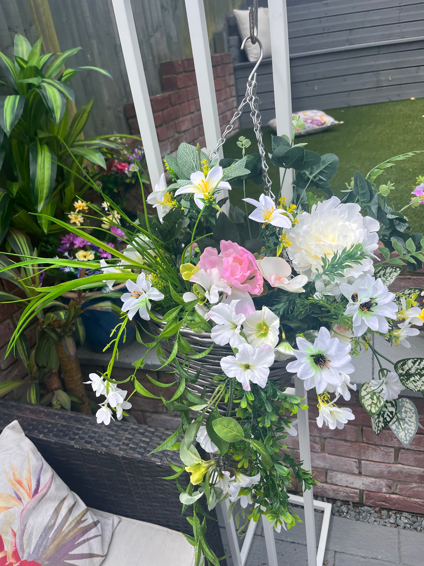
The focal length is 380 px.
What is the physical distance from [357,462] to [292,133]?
118cm

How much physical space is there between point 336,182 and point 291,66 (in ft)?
1.51

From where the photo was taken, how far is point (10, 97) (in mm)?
1083

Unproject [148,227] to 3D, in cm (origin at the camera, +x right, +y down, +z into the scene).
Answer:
(-9, -8, 54)

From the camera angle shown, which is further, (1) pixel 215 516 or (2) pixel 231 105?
(2) pixel 231 105

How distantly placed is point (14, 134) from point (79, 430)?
93 centimetres

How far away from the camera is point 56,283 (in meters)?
1.46

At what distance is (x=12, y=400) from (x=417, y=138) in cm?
171

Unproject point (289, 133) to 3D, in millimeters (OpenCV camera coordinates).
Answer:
(151, -290, 732)

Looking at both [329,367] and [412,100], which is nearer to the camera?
[329,367]

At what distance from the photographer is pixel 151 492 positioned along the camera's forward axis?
1.02m

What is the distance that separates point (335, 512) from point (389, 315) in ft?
4.48

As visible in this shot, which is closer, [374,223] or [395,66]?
[374,223]

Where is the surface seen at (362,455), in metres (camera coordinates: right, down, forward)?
(0.53, 0.60, 1.33)

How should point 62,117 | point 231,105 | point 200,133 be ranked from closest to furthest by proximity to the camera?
point 62,117 → point 231,105 → point 200,133

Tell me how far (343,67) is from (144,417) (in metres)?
1.58

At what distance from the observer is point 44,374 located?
55.4 inches

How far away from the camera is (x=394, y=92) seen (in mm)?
1388

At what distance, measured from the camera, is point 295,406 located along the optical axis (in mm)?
540

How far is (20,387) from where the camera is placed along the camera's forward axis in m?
1.42

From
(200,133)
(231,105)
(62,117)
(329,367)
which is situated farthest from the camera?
(200,133)

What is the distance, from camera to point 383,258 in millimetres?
1254

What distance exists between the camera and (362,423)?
1.26m
